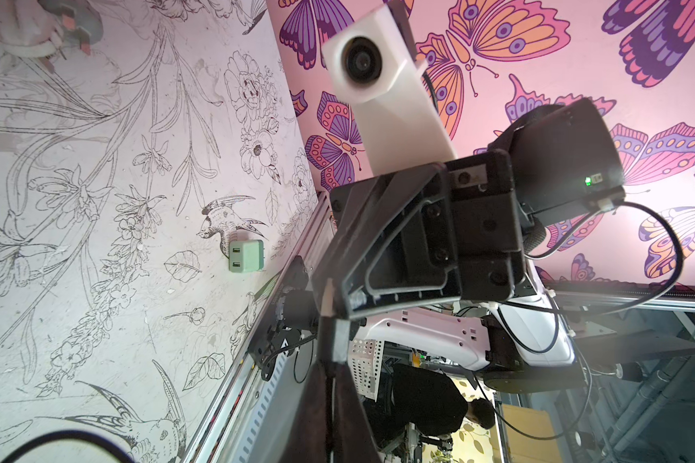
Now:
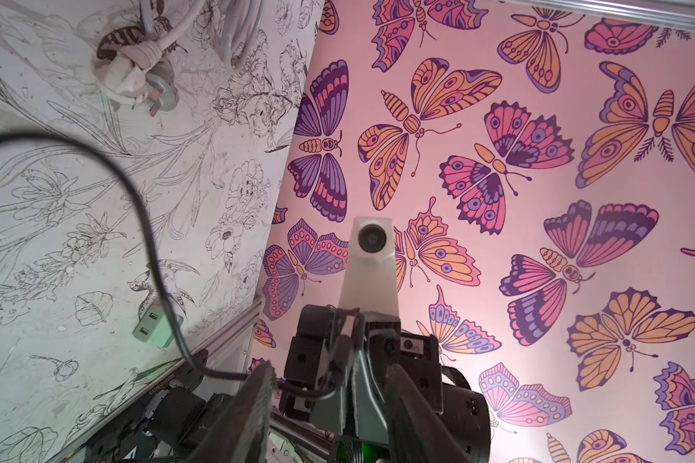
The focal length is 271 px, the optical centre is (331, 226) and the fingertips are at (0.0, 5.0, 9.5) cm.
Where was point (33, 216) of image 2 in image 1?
[74, 219]
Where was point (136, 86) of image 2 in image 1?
[39, 23]
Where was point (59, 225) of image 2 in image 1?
[101, 216]
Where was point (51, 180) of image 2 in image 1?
[59, 179]
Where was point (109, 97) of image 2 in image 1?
[28, 57]
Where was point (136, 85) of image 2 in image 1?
[38, 23]
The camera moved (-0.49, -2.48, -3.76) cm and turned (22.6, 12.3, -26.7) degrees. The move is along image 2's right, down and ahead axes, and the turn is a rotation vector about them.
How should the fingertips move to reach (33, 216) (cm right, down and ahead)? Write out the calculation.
Same point in image 1: (74, 219)
Lens distortion: small
Without the rotation = (74, 219) rotated by (-22.6, -12.3, 26.7) degrees = (-40, 175)
Disparity in x = -40 - 33 = -73 px
Pixels from centre = -40 - 331 = -371 px
Depth = (focal length × move right - pixels from centre × move ahead) / disparity = (271 × (-0.49) - (-371) × (-3.76)) / (-73) = (-132.79 - 1394.96) / (-73) = -1527.75 / (-73) = 20.9 cm
Right of the camera = (x - centre x) × depth / focal length = (33 - 331) × 20.9 / 271 = -23.0 cm
Down from the camera = (y - centre y) × depth / focal length = (216 - 226) × 20.9 / 271 = -0.8 cm
From the fingertips = (right, down, depth) - fingertips = (-23.0, -0.8, 20.9) - (0.0, 5.0, 9.5) = (-23.0, -5.8, 11.4) cm
Between the fingers? no
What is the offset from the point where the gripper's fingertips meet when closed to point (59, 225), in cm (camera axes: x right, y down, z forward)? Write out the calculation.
Same point in image 1: (101, 216)
Lens distortion: small
Without the rotation = (101, 216) rotated by (-22.6, -12.3, 26.7) degrees = (-3, 188)
Disparity in x = -3 - 59 = -62 px
Pixels from centre = -3 - 331 = -334 px
Depth = (focal length × move right - pixels from centre × move ahead) / disparity = (271 × (-0.49) - (-334) × (-3.76)) / (-62) = (-132.79 - 1255.84) / (-62) = -1388.63 / (-62) = 22.4 cm
Right of the camera = (x - centre x) × depth / focal length = (59 - 331) × 22.4 / 271 = -22.5 cm
Down from the camera = (y - centre y) × depth / focal length = (225 - 226) × 22.4 / 271 = -0.1 cm
From the fingertips = (right, down, depth) - fingertips = (-22.5, -0.1, 22.4) - (0.0, 5.0, 9.5) = (-22.5, -5.1, 12.9) cm
Between the fingers? no
